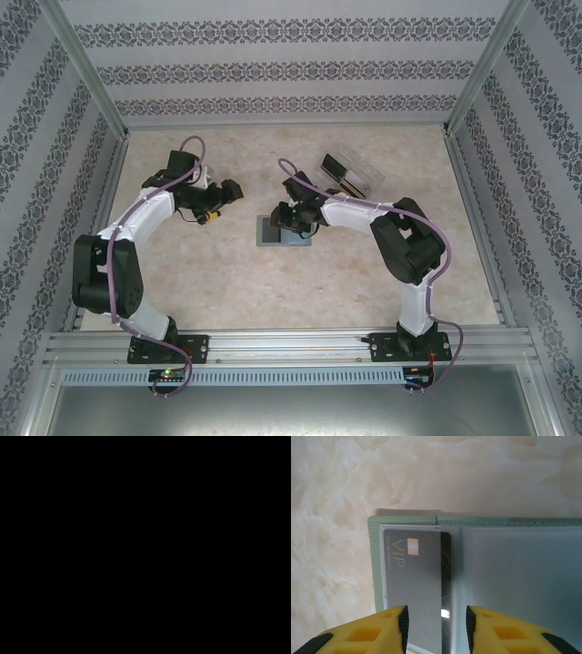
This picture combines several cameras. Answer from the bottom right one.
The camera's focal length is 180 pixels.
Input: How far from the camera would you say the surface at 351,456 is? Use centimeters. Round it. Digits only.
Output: 14
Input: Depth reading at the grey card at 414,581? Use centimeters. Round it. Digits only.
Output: 12
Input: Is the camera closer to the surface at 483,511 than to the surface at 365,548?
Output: Yes.
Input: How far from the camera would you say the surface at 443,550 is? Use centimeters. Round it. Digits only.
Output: 11
